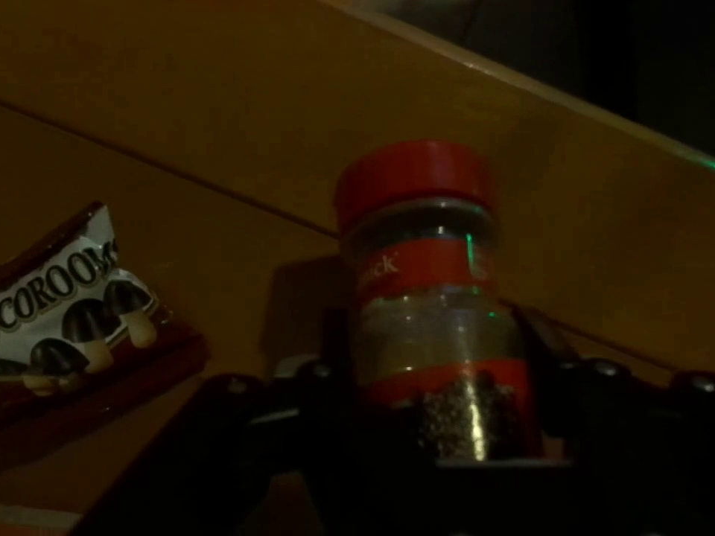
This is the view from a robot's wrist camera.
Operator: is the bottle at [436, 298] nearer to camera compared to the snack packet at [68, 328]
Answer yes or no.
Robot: Yes
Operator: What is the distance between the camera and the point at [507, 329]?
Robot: 5.7in
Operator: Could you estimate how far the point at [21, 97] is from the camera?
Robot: 8.2in
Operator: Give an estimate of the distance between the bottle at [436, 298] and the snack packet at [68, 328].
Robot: 5.4in
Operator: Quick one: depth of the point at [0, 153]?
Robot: 8.4in
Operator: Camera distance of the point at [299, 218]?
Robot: 8.8in
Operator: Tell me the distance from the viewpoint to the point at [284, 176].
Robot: 8.7in
